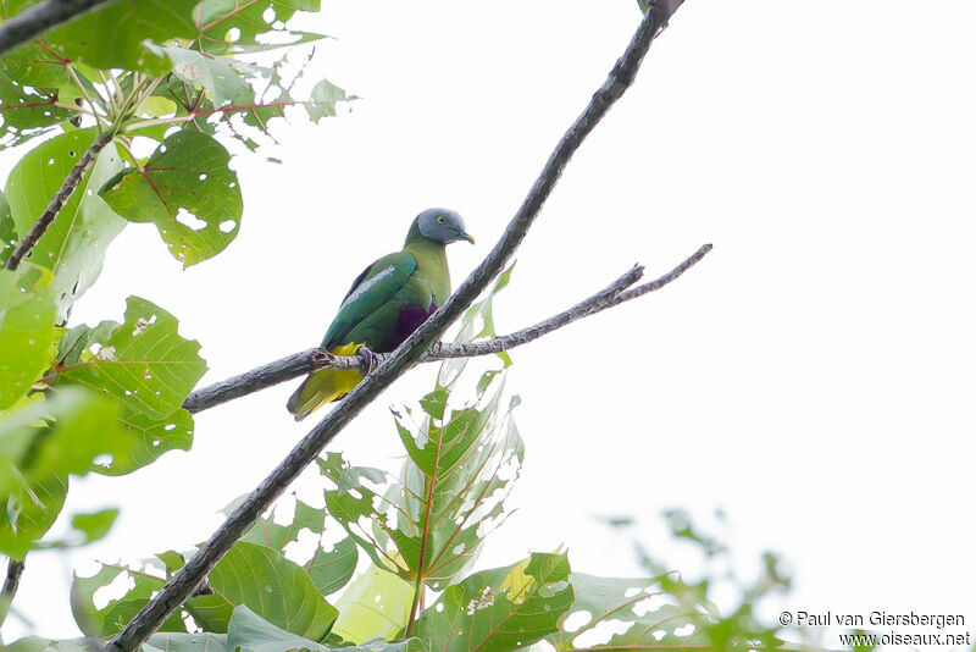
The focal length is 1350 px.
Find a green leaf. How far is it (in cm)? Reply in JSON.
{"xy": [139, 379], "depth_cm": 102.8}
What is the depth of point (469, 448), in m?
1.132
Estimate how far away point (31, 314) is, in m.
0.823
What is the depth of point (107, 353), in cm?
102.8
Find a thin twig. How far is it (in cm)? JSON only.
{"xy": [436, 351], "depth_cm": 114.8}
